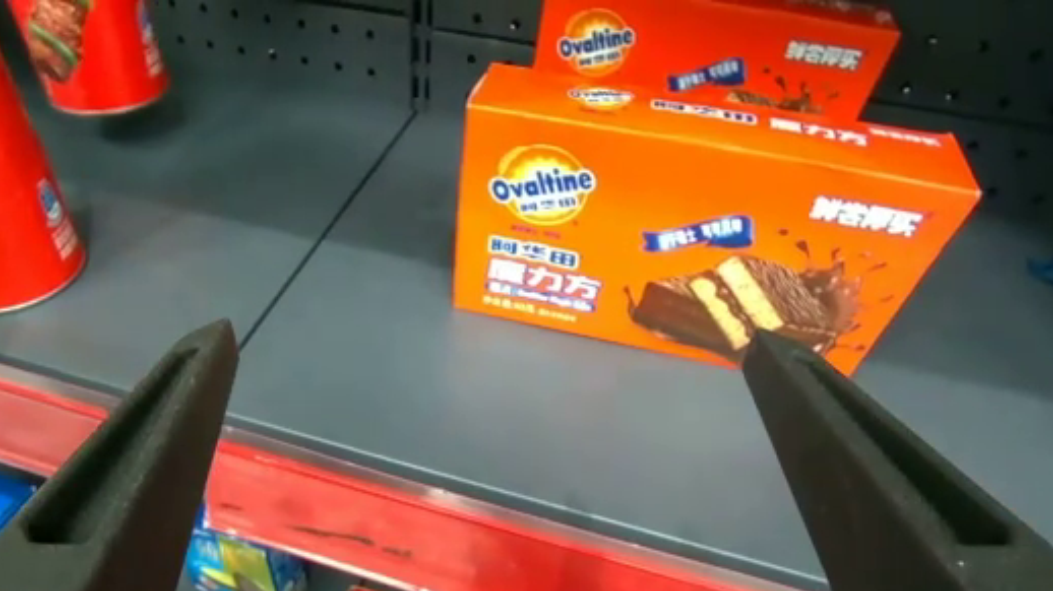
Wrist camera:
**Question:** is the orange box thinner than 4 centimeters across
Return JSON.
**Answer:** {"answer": false}

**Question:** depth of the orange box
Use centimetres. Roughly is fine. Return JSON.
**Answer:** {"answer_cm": 24}

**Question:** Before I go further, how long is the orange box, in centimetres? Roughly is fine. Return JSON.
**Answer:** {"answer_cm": 17}

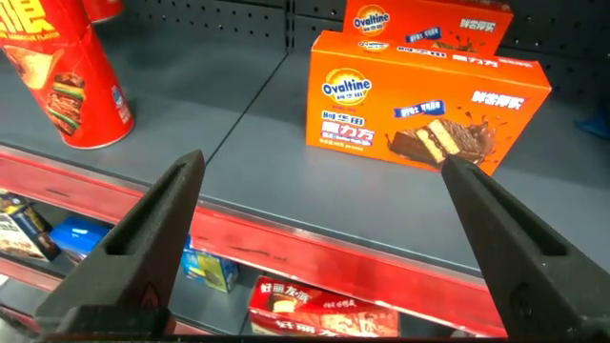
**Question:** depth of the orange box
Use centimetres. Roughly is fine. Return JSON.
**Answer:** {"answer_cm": 25}

